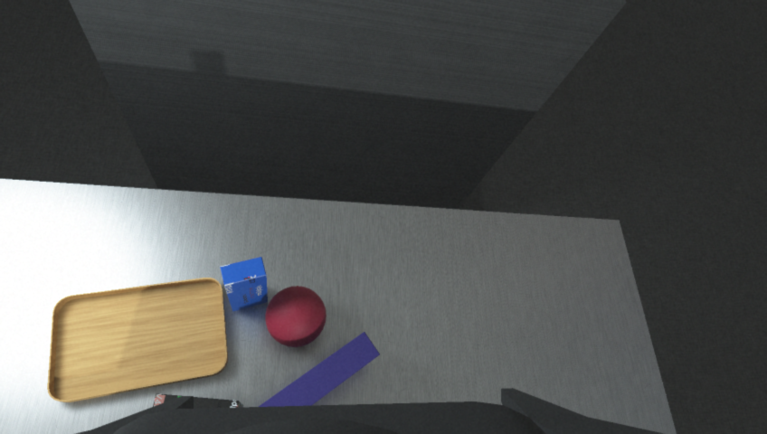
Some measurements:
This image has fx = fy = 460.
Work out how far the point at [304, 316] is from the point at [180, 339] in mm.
146
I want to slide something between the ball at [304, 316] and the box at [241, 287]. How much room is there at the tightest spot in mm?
7
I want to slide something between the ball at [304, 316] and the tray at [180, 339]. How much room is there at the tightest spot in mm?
46
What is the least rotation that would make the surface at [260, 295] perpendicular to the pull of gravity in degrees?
90
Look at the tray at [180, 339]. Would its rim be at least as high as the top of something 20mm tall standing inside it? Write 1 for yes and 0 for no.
0
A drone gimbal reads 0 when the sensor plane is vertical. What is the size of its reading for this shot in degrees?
62
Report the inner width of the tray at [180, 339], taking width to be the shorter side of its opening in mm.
105
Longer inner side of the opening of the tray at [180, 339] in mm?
166
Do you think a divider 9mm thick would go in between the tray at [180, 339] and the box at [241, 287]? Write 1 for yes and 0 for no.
0
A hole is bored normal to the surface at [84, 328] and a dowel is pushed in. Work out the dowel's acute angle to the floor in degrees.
90
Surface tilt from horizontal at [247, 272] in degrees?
0
